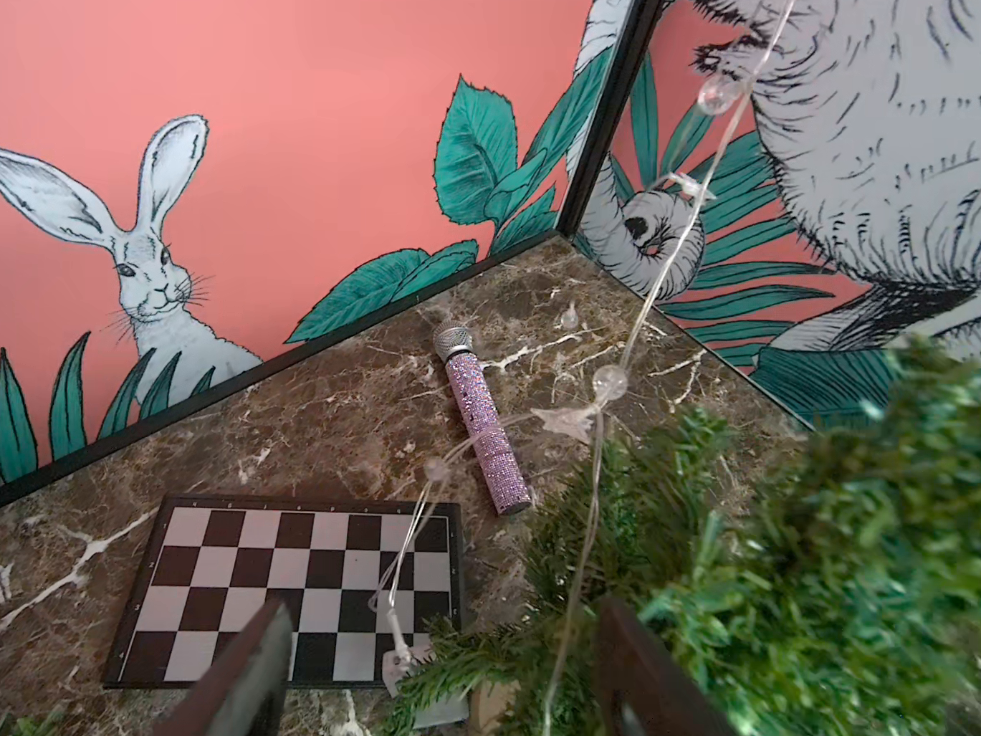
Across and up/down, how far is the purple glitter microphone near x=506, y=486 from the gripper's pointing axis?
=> 6.9 cm right, 25.5 cm down
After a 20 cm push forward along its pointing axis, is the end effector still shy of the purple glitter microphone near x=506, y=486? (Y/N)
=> Y
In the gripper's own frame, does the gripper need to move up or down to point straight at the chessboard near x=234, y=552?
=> down
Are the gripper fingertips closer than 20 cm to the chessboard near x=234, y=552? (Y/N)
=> N
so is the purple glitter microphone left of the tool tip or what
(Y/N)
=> N
